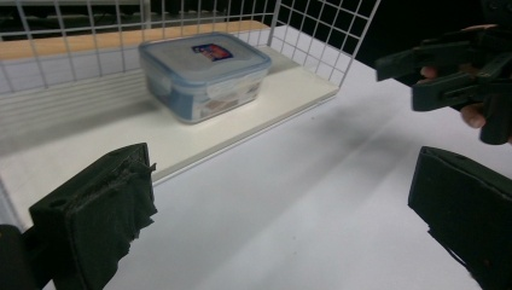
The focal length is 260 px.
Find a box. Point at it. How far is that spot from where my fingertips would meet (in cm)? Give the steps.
Where the fingertips would meet: at (279, 160), depth ~ 11.2 cm
Box: at (205, 69), depth ~ 24.6 cm
Forward = object depth - fingertip depth = 24.6 - 11.2 = 13.4 cm
Right of the fingertips ~ -5.7 cm
Down from the fingertips ~ -7.7 cm
Distance = sqrt(forward**2 + right**2 + down**2) = sqrt(13.4**2 + (-5.7)**2 + (-7.7)**2) = 16.5 cm
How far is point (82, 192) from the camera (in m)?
0.060
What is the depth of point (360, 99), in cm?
41.2
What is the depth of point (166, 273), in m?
0.168
